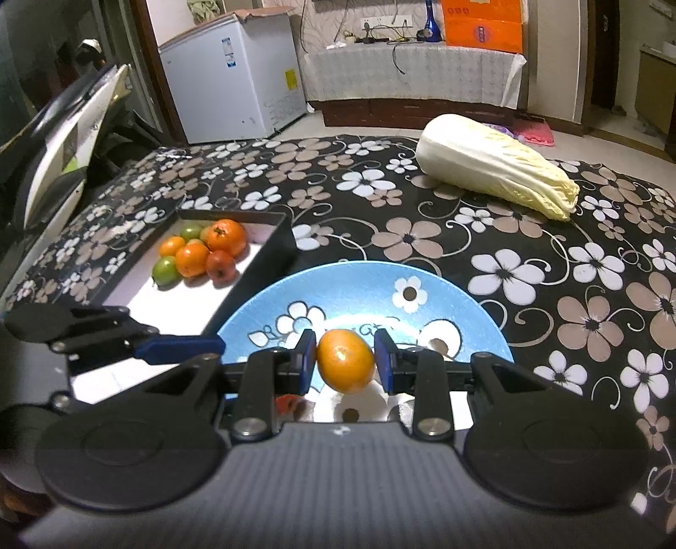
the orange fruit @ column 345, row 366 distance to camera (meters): 0.127
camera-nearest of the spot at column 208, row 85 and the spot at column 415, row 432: spot at column 415, row 432
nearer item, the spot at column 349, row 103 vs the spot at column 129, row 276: spot at column 129, row 276
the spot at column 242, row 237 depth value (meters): 0.312
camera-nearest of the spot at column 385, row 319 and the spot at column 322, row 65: spot at column 385, row 319
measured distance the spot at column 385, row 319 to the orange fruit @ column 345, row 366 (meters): 0.109
